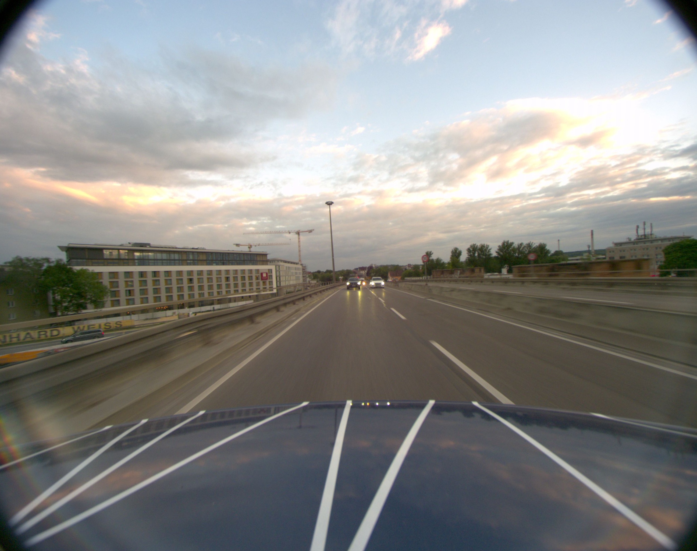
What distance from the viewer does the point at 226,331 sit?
618cm

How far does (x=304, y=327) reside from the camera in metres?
8.25

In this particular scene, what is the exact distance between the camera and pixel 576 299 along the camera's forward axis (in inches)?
478

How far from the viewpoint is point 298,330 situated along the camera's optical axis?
25.6 ft

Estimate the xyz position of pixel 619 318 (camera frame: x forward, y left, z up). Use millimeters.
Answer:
(5394, -5948, -880)

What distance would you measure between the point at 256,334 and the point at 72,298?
9869 cm

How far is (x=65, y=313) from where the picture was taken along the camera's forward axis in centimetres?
5733

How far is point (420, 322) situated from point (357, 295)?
45.7 feet

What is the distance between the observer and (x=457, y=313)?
33.5 feet

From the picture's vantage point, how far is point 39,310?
59.9 metres

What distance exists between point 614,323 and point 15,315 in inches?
3772

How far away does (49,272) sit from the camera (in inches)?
2331

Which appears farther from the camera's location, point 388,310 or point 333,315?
point 388,310

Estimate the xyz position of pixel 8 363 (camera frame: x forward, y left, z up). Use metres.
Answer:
(31.00, 43.26, -10.71)

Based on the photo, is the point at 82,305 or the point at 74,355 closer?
the point at 74,355

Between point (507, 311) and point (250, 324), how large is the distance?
361 inches

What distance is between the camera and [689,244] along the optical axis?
77579mm

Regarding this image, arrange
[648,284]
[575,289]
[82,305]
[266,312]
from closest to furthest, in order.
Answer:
1. [266,312]
2. [648,284]
3. [575,289]
4. [82,305]

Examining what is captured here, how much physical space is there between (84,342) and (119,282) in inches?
1918

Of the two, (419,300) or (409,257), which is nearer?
(419,300)

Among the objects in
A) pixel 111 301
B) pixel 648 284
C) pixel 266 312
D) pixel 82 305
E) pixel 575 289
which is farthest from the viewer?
pixel 111 301

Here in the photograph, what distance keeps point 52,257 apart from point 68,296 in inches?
405

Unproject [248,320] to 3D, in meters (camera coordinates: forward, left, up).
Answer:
(7.31, 3.02, -1.27)
